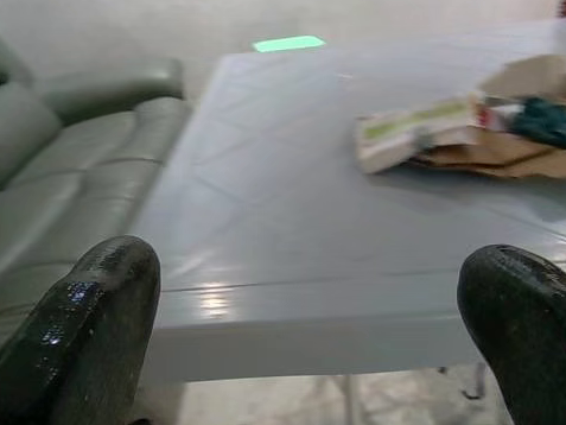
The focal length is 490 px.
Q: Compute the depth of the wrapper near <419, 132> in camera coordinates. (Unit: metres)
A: 0.378 m
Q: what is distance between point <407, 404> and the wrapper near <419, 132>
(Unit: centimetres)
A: 82.8 cm
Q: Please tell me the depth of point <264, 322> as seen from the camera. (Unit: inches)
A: 10.3 in
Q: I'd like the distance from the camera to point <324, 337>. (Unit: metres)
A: 0.255 m
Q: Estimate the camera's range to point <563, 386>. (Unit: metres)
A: 0.071 m
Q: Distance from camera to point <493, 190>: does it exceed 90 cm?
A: nope
